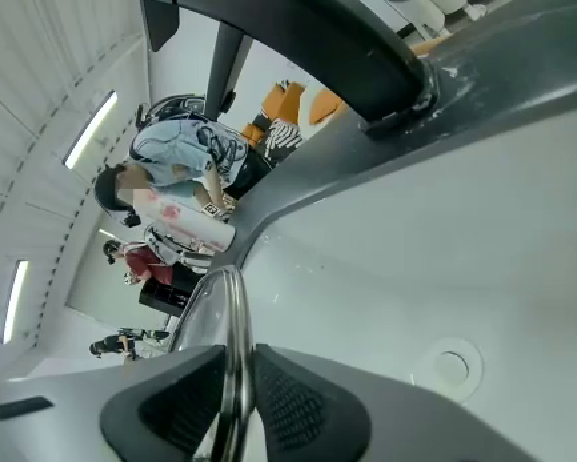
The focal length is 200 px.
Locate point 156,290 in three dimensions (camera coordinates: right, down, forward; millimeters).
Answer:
(-1664, 766, 2129)

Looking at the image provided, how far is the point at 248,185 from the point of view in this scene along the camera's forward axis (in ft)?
3.107

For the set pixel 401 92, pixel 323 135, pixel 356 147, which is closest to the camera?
pixel 401 92

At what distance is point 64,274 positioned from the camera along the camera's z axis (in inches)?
86.77

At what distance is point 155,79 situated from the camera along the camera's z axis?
255.4cm

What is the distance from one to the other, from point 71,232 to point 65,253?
1.382 feet

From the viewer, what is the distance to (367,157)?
0.460 ft

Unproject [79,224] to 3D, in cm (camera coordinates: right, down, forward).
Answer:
(-375.9, -20.2, 244.8)

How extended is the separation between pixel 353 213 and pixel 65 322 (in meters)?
4.886

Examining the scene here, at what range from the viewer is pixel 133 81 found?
242.7 centimetres

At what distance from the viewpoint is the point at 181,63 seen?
226.9cm

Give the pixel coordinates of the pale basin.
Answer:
[509,244]

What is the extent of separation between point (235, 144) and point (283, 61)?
193.3 cm

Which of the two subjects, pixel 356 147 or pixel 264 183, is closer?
pixel 356 147

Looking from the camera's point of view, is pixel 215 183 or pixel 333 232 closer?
pixel 333 232

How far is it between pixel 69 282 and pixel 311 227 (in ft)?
14.961

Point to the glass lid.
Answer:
[239,342]

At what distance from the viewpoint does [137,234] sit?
3160 millimetres

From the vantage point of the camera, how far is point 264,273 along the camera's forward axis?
0.781ft
